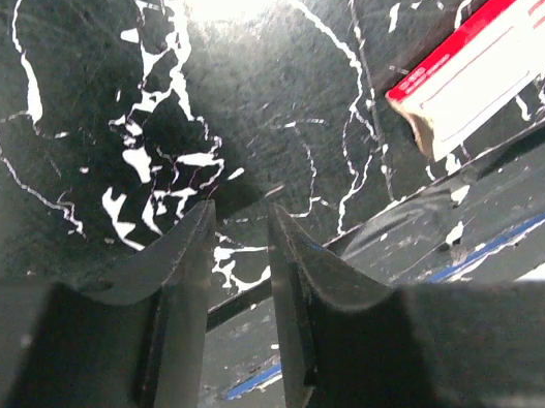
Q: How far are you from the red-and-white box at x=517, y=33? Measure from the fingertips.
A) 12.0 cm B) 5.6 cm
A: A
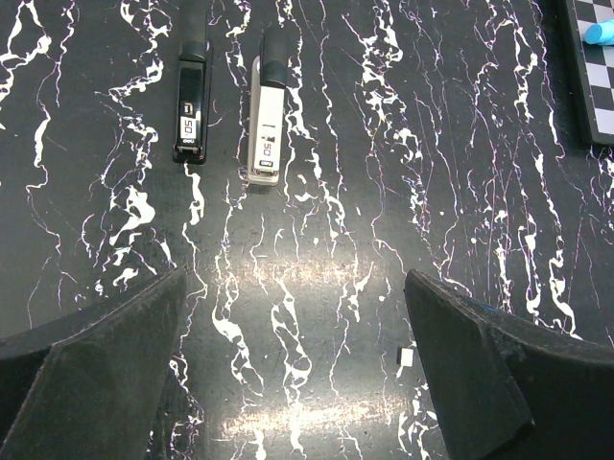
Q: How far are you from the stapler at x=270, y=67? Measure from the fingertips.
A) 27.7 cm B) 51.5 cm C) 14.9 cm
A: A
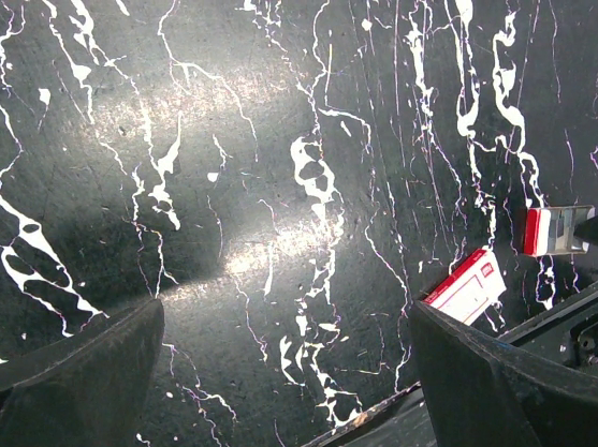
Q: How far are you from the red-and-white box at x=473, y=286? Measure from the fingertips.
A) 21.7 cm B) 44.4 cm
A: A
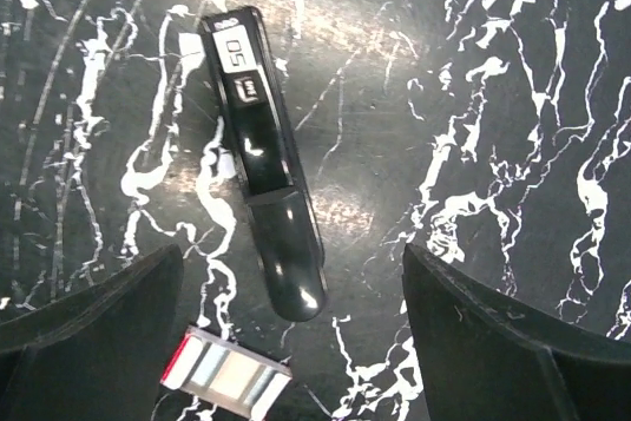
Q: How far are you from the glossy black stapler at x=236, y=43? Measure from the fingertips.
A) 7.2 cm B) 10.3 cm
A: B
